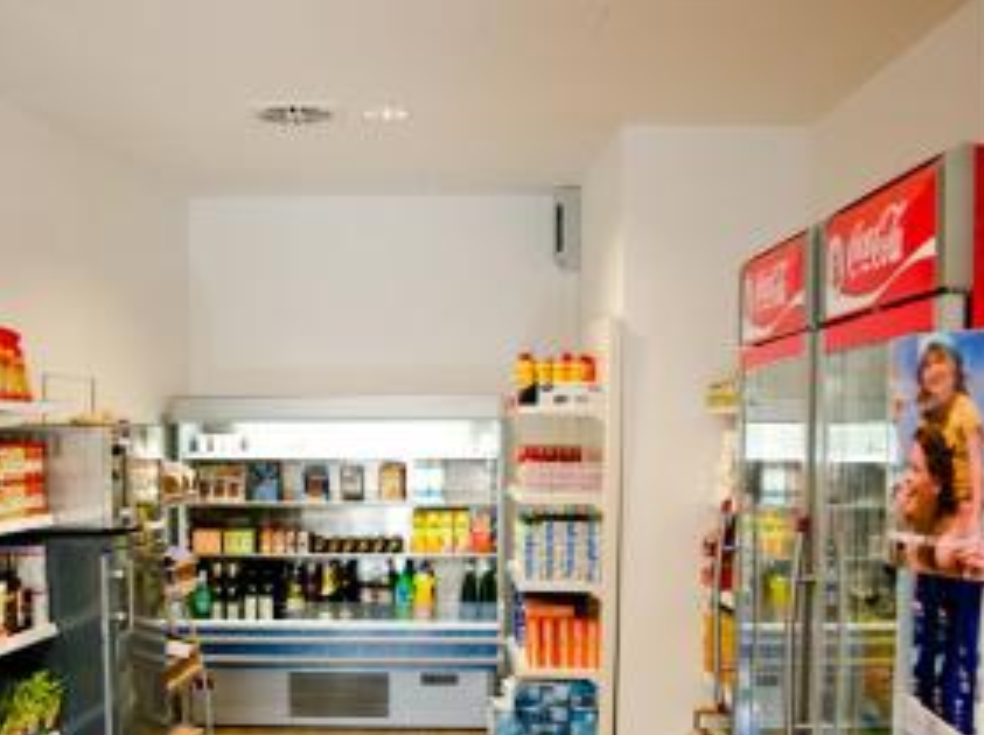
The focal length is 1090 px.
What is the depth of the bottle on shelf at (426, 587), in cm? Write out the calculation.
Endpoints: (426, 564), (424, 619)
Actual size: about 34.9 cm
Size in the image = sqrt((426 - 424)^2 + (619 - 564)^2) = 55 px
Distance = focal length * actual size / size in the image = 1090 * 34.9 / 55 = 691.7 cm
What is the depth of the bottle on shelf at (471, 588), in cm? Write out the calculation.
Endpoints: (470, 564), (469, 619)
Actual size: about 35.0 cm
Size in the image = sqrt((470 - 469)^2 + (619 - 564)^2) = 55 px
Distance = focal length * actual size / size in the image = 1090 * 35.0 / 55 = 693.6 cm
